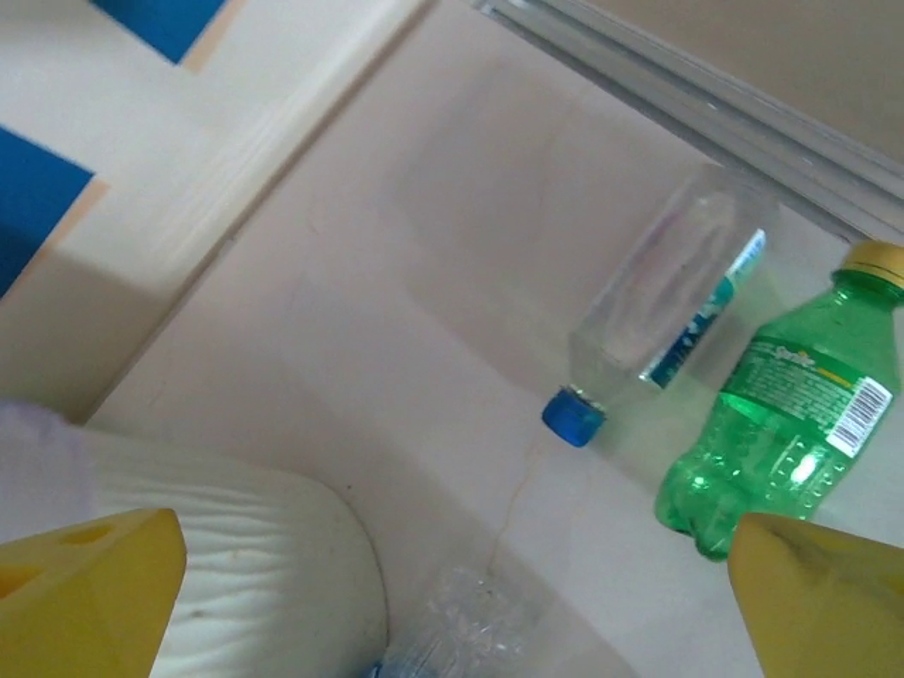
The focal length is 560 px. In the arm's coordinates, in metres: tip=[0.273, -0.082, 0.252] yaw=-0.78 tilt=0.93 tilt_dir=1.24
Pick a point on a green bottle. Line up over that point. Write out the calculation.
Green bottle: pixel (814, 382)
Going straight down, the gripper lands at: (686, 539)
Gap right in the picture ≈ 0.067 m
Gap up in the picture ≈ 0.062 m
Picture right, in the arm's axes = (cos(yaw), sin(yaw)) = (cos(-0.78), sin(-0.78)) = (0.711, -0.703)
Picture up, in the arm's axes = (-sin(yaw), cos(yaw)) = (0.703, 0.711)
Move = gap right × picture right + gap up × picture up = 0.067 × (0.711, -0.703) + 0.062 × (0.703, 0.711) = (0.091, -0.003) m
Goal = tip + move = (0.273, -0.082) + (0.091, -0.003) = (0.364, -0.085) m
Distance to move = √(0.091² + (-0.003)²) = 0.091 m
Lined up already (within 0.02 m)? 0.091 ≥ 0.02, so no
